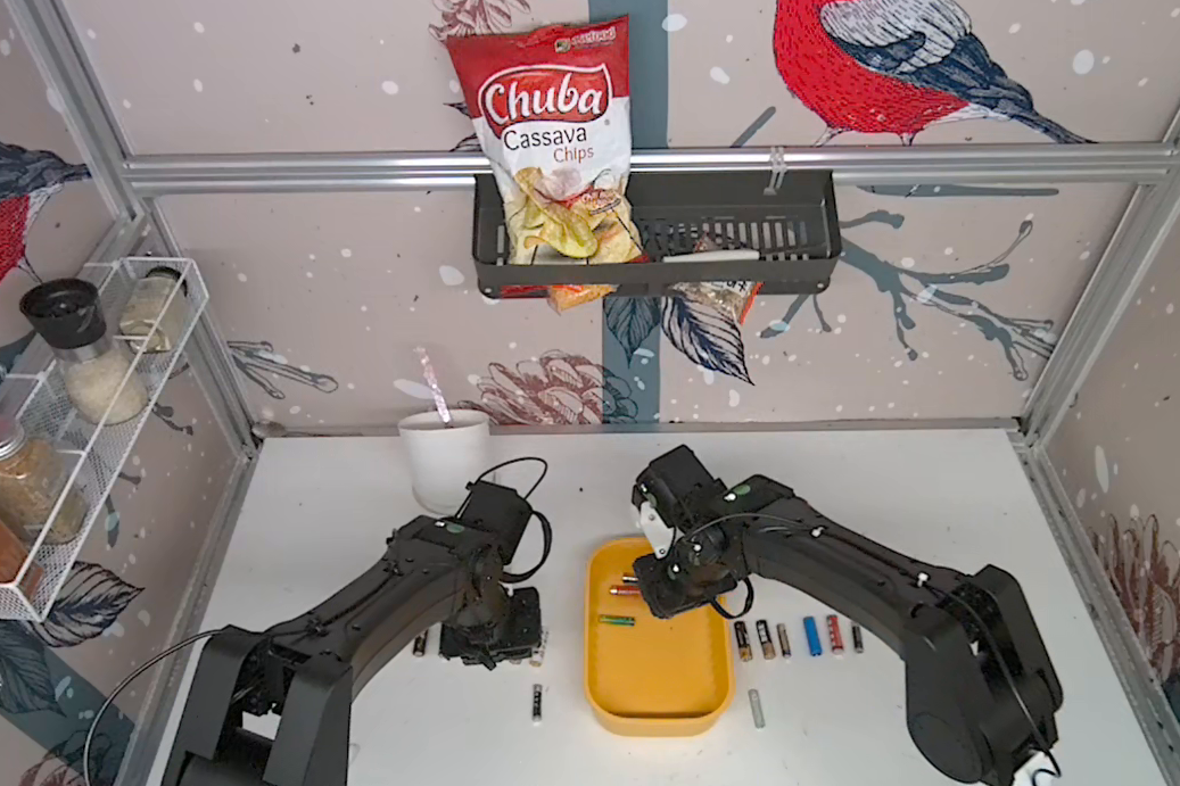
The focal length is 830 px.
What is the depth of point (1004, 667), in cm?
58.2
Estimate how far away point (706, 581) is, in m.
0.826
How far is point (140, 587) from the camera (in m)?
1.020
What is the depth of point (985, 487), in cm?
117.5
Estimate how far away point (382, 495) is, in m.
1.157
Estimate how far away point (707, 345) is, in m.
1.206
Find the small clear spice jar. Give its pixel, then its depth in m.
(156, 297), 0.884 m
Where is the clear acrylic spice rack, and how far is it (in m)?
(97, 355), 0.771 m
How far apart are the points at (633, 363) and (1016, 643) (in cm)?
75.2
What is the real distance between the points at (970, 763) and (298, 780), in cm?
43.0
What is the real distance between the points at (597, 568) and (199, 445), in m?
0.595
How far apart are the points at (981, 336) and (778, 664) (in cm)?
58.9
